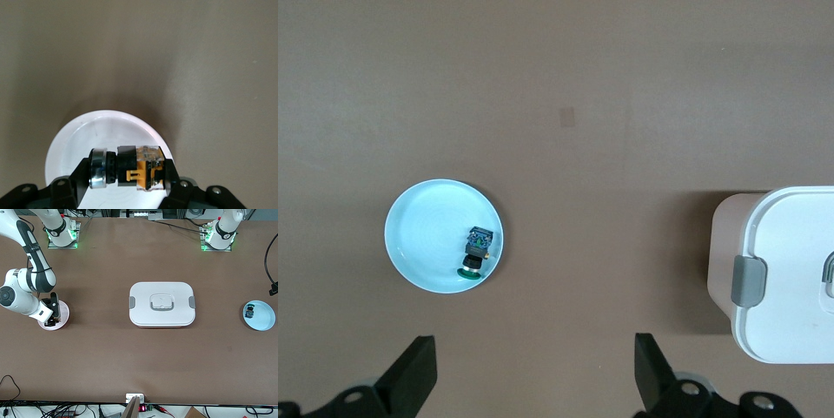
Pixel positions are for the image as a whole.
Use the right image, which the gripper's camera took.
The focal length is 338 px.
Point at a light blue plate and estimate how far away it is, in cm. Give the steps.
Pixel: (426, 230)
Opposite edges: (384, 236), (503, 236)
Size in the image = 503 - 384 = 119 px
Real size ≈ 18.7 cm
Distance from the camera = focal length · real size / size in the image = 338 · 18.7 / 119 = 53.1 cm
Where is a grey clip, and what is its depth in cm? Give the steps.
Pixel: (748, 280)
Opposite edges: (747, 308), (750, 257)
Size in the image = √((750 - 747)² + (308 - 257)²) = 51 px
Real size ≈ 6.5 cm
Distance from the camera = focal length · real size / size in the image = 338 · 6.5 / 51 = 43.1 cm
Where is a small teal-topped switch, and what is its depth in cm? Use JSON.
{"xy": [476, 253], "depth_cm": 52.1}
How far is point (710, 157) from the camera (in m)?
0.541
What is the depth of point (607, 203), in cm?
54.7
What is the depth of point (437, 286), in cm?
54.7
